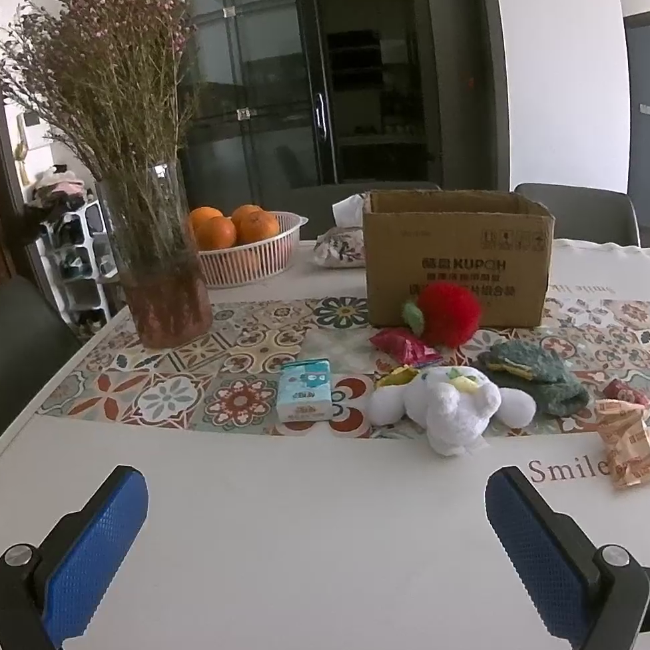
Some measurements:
Q: Sliding the dark green knitted sock at pixel 535,377 toward the small red snack packet at pixel 405,346? Push it left or right, as the camera sees it?
A: Left
Q: If a laser pointer's dot moved from the dark green knitted sock at pixel 535,377 to the bright tile-pattern strip on a screen displaying this picture, would it travel left or right?
A: Left
Q: A bar sliding in from the right side of the image would reach which one last, the small red snack packet at pixel 405,346 or the bright tile-pattern strip?
A: The bright tile-pattern strip
Q: Does the open brown cardboard box at pixel 458,258 come before or after the image centre in a right-to-left scan?
A: Before
